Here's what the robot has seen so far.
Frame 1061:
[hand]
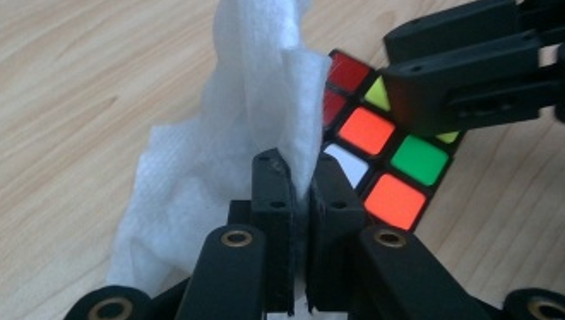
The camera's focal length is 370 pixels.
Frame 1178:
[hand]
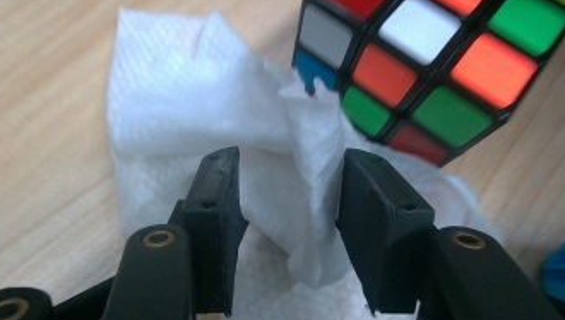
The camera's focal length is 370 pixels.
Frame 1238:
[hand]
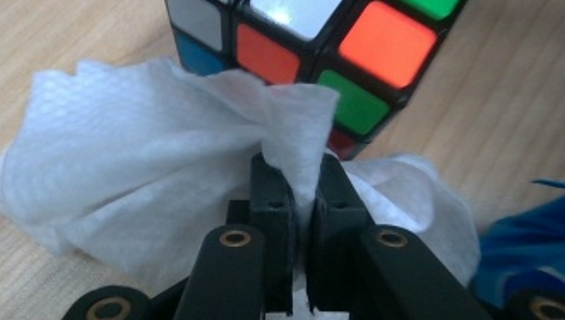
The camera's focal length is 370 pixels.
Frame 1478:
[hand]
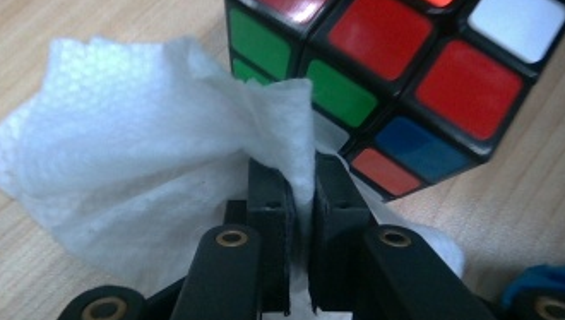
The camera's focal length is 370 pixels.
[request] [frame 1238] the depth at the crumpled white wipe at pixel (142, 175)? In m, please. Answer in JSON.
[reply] {"estimate_m": 0.094}
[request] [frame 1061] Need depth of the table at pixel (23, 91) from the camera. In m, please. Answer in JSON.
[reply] {"estimate_m": 0.189}
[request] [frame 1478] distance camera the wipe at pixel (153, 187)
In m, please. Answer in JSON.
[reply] {"estimate_m": 0.098}
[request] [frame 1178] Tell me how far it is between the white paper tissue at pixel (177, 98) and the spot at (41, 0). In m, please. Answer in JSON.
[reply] {"estimate_m": 0.089}
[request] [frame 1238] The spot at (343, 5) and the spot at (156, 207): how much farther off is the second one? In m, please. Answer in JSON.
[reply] {"estimate_m": 0.022}
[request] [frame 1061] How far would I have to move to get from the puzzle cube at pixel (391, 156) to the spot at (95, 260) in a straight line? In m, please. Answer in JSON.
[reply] {"estimate_m": 0.124}
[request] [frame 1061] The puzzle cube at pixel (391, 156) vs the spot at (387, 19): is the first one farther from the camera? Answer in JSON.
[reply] {"estimate": false}
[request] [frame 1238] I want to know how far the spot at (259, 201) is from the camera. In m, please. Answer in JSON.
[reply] {"estimate_m": 0.075}
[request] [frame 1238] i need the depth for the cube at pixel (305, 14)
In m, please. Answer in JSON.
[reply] {"estimate_m": 0.072}
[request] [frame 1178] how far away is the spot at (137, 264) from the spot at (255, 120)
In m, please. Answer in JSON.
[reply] {"estimate_m": 0.057}
